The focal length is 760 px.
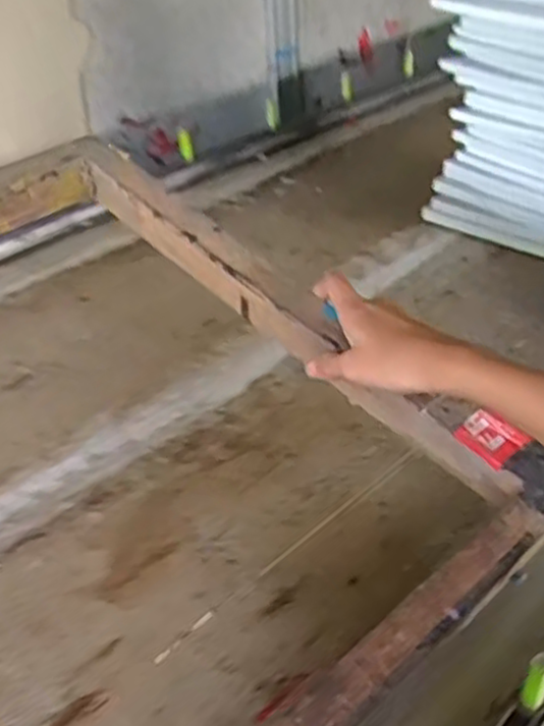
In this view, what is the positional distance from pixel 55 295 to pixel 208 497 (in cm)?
41.7

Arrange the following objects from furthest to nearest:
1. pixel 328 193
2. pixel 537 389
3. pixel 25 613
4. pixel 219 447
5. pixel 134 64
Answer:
1. pixel 134 64
2. pixel 328 193
3. pixel 219 447
4. pixel 25 613
5. pixel 537 389

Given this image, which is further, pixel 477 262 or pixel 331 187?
pixel 331 187

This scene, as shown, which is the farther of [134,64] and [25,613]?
[134,64]

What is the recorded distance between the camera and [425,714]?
18.51 inches

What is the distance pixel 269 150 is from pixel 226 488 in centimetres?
77.2

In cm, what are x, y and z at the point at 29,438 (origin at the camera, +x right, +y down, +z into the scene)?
(-23.0, 7.3, 73.7)

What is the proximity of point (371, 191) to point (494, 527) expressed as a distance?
2.538 ft

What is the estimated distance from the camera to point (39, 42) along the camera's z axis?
133.5 cm

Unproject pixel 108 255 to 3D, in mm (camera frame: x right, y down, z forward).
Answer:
(-210, -137, 1017)

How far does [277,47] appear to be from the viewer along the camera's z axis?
164.8cm

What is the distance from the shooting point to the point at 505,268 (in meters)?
0.952

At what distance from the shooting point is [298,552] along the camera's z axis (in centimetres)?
60.0

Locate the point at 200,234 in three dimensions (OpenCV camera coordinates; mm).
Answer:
(-53, -96, 591)

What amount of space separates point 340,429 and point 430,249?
0.355 metres

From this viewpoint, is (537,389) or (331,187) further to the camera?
(331,187)

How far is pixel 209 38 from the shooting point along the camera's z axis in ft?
5.036

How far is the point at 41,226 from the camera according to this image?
1.040 m

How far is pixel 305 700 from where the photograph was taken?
0.344 m

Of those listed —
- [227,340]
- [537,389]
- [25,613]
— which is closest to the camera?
[537,389]

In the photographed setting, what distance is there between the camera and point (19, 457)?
72.0 cm

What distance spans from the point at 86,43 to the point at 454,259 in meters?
0.808

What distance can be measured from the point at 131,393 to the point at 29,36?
0.807 m
